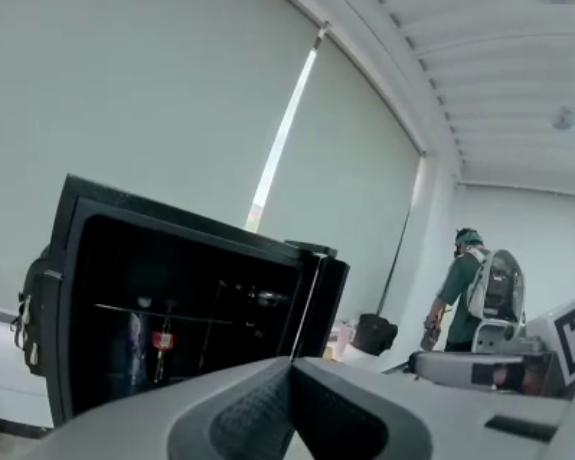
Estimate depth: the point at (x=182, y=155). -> 34.7in
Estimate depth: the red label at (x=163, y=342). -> 17.8in
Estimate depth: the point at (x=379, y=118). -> 68.8in
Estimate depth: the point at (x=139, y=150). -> 30.2in
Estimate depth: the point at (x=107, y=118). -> 26.3in
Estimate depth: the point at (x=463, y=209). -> 106.1in
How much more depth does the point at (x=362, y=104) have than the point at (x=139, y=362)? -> 45.4in
